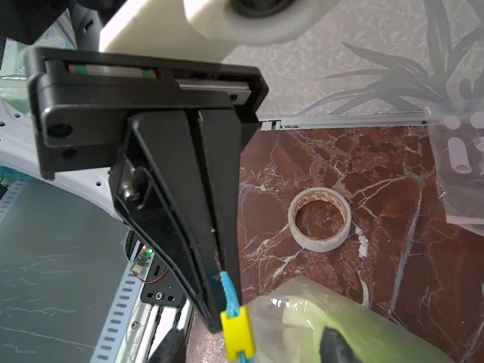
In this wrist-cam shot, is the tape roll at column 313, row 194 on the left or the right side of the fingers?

Right.

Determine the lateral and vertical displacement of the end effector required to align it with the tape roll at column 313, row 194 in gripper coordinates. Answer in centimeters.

Right 9.9 centimeters, then down 15.1 centimeters.

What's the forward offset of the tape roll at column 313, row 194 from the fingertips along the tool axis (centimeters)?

34.8 centimeters.

